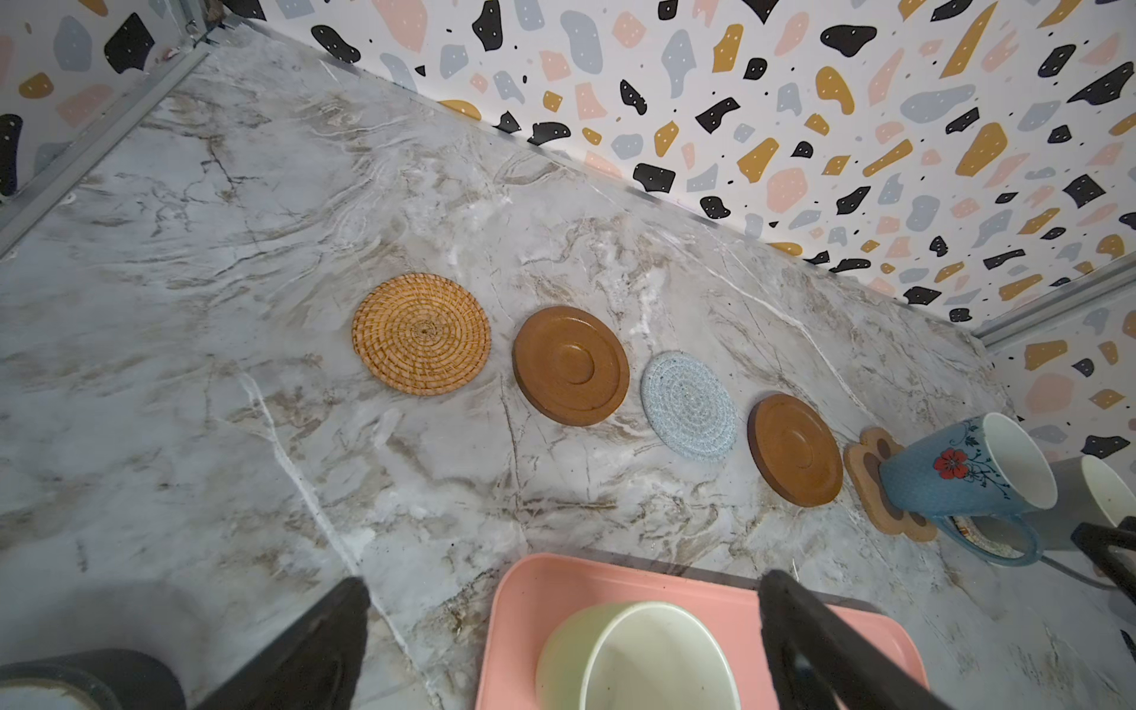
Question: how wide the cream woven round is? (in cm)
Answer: 10.3 cm

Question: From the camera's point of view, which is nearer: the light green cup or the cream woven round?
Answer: the light green cup

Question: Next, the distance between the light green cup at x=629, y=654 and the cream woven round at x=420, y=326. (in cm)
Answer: 26.6 cm

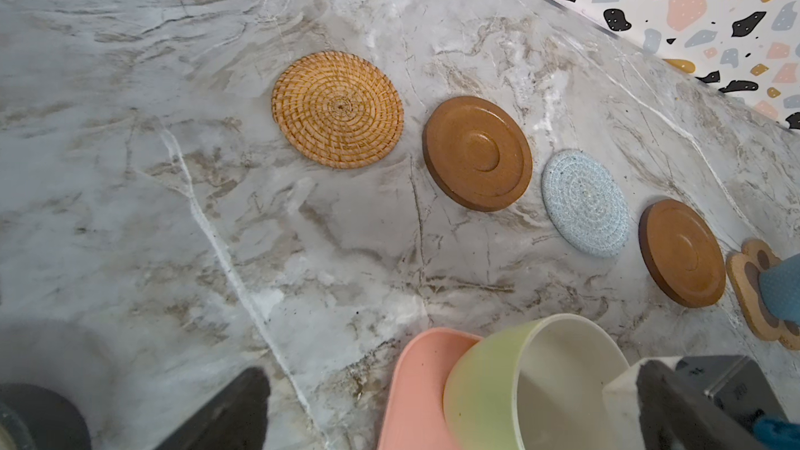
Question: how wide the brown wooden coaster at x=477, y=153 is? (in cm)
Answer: 10.8 cm

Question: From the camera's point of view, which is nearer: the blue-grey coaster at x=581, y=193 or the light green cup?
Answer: the light green cup

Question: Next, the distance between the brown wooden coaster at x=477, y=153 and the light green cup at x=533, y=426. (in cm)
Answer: 20.4 cm

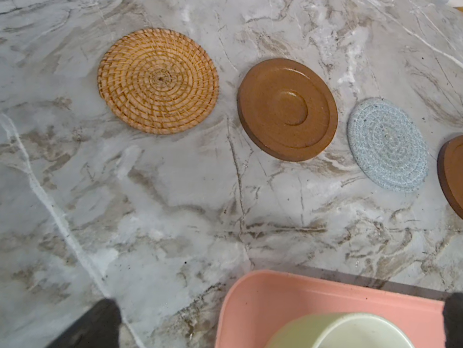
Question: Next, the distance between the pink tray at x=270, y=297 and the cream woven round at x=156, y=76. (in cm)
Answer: 20.9 cm

